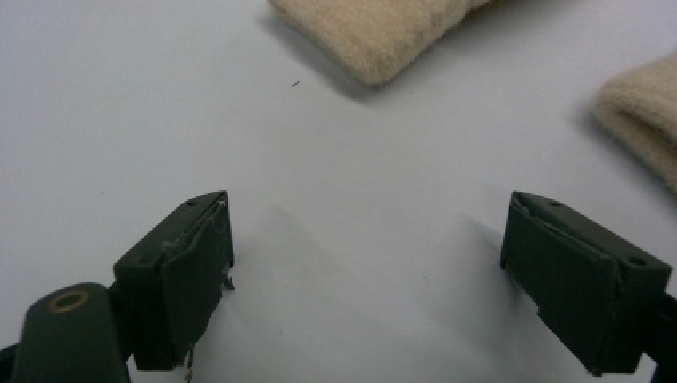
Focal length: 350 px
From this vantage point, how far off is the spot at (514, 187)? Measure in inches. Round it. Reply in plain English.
The estimated depth of the spot at (514, 187) from the camera is 5 in.

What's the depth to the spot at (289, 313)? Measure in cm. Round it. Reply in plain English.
Along the camera's viewing axis, the spot at (289, 313) is 10 cm out.

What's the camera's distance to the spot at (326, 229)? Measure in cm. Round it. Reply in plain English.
Relative to the camera, the spot at (326, 229) sits at a depth of 11 cm.

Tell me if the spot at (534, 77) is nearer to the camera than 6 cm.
no

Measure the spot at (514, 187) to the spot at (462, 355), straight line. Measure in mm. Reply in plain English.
The distance from the spot at (514, 187) to the spot at (462, 355) is 58 mm.

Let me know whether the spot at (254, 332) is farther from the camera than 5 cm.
yes

